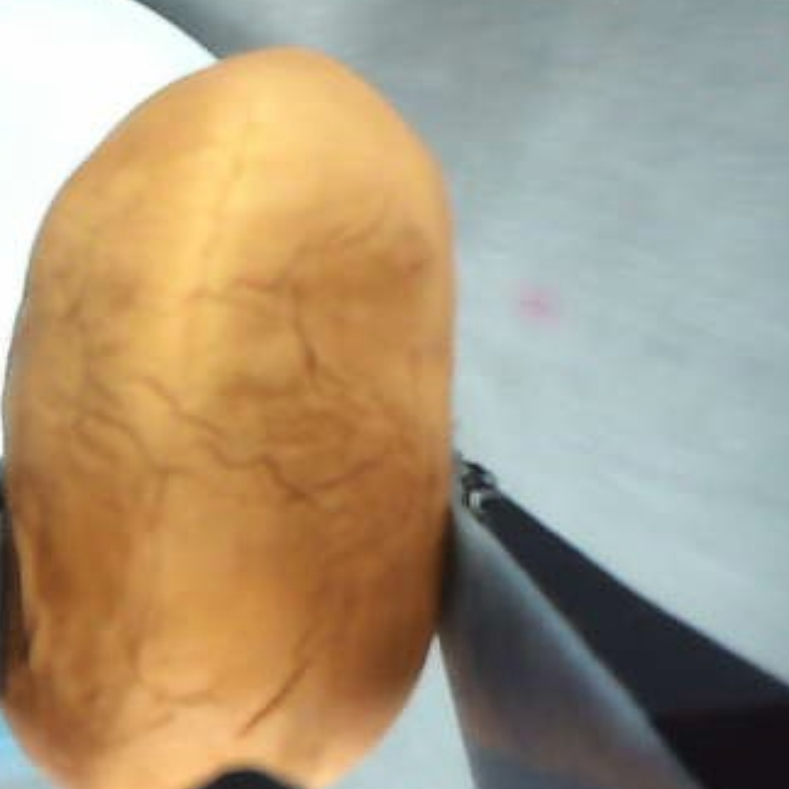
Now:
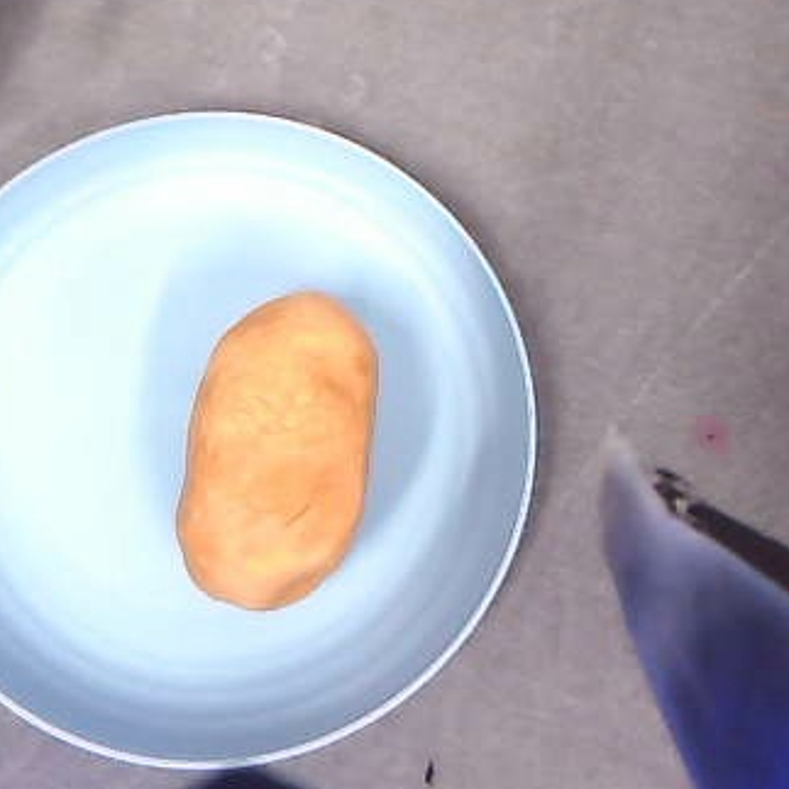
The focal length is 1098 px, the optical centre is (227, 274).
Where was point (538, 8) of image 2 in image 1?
out of view
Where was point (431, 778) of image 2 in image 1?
hidden
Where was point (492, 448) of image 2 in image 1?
hidden
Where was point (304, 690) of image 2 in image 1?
hidden
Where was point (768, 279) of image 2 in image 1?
[602, 113]
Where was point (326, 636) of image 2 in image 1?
hidden
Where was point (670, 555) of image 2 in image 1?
on the gripper
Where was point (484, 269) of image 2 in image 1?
hidden
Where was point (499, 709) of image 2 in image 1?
hidden
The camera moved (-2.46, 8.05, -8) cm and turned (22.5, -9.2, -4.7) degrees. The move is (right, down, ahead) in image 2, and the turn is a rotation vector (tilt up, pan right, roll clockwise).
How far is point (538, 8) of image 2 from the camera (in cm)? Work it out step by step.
Same point in image 1: out of view, so can't triangulate
Estimated depth ≈ 39.6 cm
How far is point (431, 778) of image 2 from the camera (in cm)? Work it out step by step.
Same point in image 1: hidden, so can't triangulate
Estimated depth ≈ 32.1 cm
